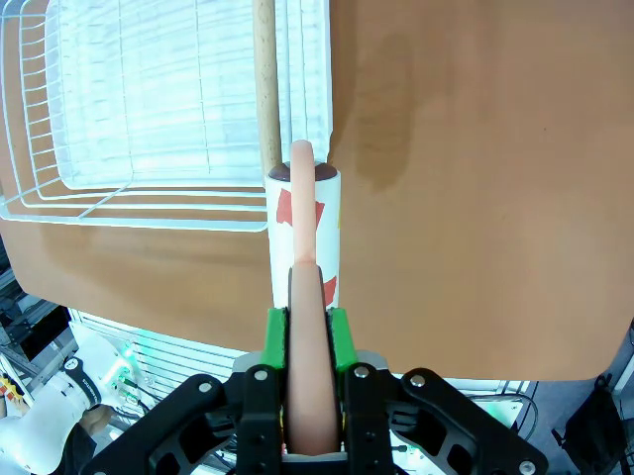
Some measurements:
In this picture, how far from the camera is the surface at [597, 312]?
A: 332mm
B: 560mm
A

I'm checking: the surface at [447, 438] further than 40mm from the camera?
A: Yes
B: No
A

In terms of distance to the camera, which is greater: the surface at [424, 209] or the surface at [462, 357]?
A: the surface at [462, 357]
B: the surface at [424, 209]
A

Distance from camera to the surface at [68, 142] minus distance to the surface at [397, 110]: what is it?
A: 184mm
B: 113mm
B

Tell me how far into the scene the surface at [345, 134] sits, measured from the camera.
A: 337mm
B: 170mm
C: 121mm
D: 239mm
A

What's the as-the-crow-flies distance from the surface at [345, 134] to the surface at [424, 209]?
A: 108mm
B: 60mm
A

